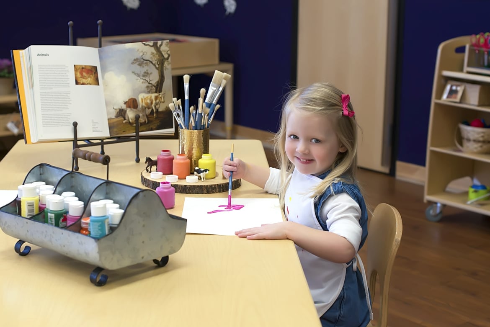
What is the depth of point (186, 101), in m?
1.602
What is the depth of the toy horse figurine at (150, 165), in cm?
158.1
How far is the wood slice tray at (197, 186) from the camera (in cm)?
151.1
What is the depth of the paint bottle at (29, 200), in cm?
109.8
